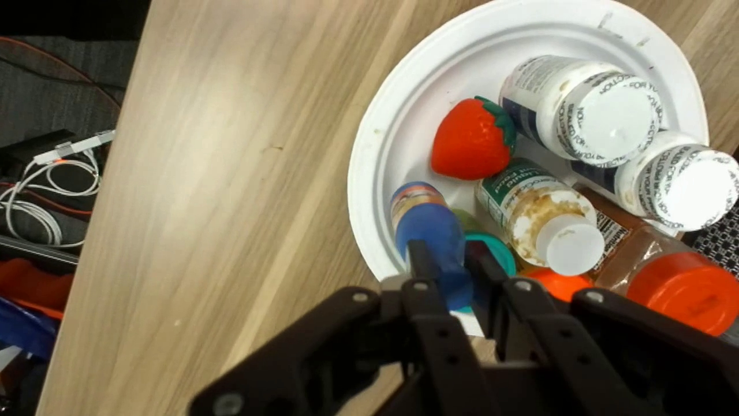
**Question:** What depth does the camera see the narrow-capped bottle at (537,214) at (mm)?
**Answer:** Close to 203 millimetres.

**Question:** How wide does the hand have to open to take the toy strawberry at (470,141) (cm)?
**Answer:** My estimate is 4.3 centimetres.

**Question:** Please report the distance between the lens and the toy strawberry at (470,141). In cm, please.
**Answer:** It's 22.5 centimetres away.

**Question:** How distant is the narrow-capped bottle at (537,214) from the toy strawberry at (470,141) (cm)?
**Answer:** About 5.2 centimetres.

